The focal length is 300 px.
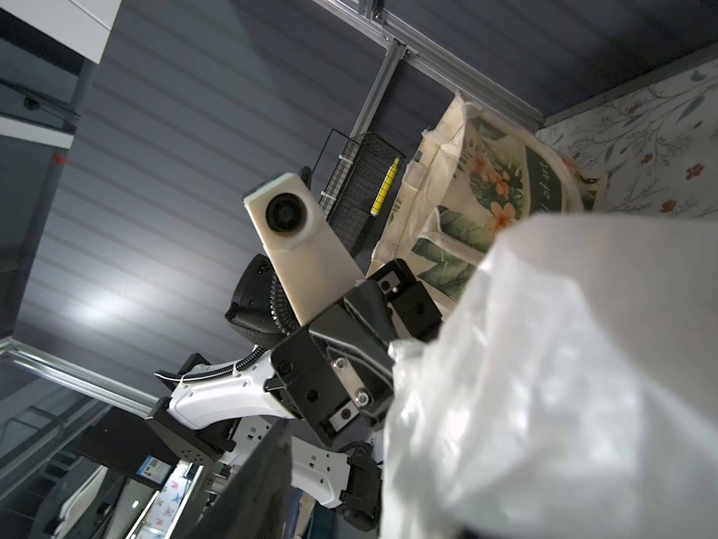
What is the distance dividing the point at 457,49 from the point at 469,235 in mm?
527

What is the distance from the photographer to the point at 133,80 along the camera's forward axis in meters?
0.67

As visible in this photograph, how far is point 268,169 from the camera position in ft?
2.36

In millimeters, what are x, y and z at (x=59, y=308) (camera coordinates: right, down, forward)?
(-721, 88, 754)

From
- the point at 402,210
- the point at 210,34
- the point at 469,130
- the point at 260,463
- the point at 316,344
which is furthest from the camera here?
the point at 210,34

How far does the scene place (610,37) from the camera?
44.2 cm

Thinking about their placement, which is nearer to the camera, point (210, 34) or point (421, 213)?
point (421, 213)

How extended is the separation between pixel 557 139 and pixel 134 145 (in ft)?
2.99

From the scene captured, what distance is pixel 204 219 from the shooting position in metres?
0.73

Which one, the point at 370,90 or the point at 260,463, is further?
the point at 370,90

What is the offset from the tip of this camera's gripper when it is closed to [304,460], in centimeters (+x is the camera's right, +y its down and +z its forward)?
(-8.6, 22.7, 38.0)

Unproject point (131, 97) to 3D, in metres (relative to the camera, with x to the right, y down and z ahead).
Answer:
(-0.504, -0.359, 0.678)

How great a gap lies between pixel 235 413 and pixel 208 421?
5.7 centimetres

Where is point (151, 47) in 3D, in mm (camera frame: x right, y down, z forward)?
(-450, -454, 662)

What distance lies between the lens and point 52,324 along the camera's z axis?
76.0 centimetres

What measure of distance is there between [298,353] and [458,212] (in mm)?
225

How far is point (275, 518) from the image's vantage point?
0.263 ft

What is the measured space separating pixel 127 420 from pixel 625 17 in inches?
50.91

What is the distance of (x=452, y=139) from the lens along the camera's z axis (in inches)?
17.75

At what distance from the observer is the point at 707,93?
336mm

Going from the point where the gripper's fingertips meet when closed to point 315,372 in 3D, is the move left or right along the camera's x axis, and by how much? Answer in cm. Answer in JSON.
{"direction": "left", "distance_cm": 2.7}

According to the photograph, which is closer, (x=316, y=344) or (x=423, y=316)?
(x=316, y=344)

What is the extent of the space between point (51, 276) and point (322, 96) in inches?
29.71

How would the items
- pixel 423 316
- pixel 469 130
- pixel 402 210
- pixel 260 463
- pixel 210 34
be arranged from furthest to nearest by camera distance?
pixel 210 34 > pixel 402 210 > pixel 469 130 > pixel 423 316 > pixel 260 463

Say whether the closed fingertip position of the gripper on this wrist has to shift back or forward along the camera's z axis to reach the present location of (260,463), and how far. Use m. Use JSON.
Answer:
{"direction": "back", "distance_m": 0.018}

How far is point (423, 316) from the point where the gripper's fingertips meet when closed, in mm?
111

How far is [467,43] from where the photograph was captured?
1.992 feet
